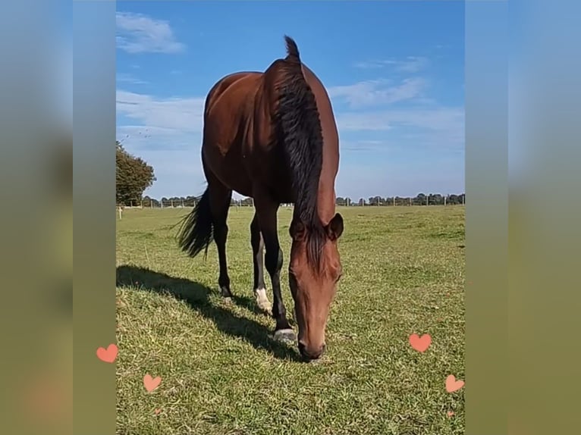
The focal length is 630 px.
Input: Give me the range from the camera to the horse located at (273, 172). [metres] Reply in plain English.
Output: The camera is 3.0 m from the horse located at (273, 172).
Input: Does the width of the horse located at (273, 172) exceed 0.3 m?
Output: Yes
